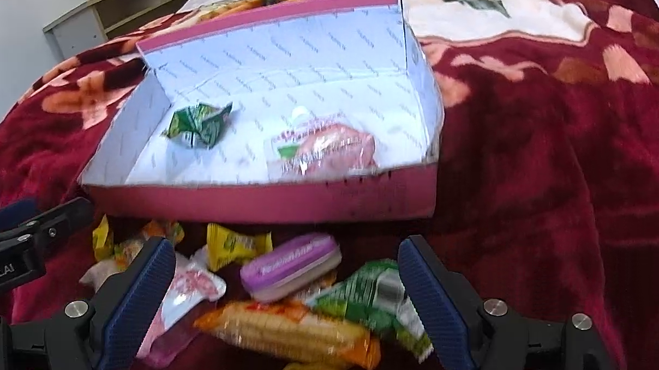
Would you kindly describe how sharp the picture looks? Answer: Somewhat soft and grainy
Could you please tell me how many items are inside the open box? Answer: Two items
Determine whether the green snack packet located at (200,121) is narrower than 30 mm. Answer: No
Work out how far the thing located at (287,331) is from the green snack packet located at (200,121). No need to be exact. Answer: It comes to 195 mm.
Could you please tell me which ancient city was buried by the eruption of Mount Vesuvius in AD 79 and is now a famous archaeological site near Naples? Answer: The Roman city of Pompeii was buried by that eruption.
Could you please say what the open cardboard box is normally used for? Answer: Holding or packaging items
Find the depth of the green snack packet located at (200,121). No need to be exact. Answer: That's 284 mm.
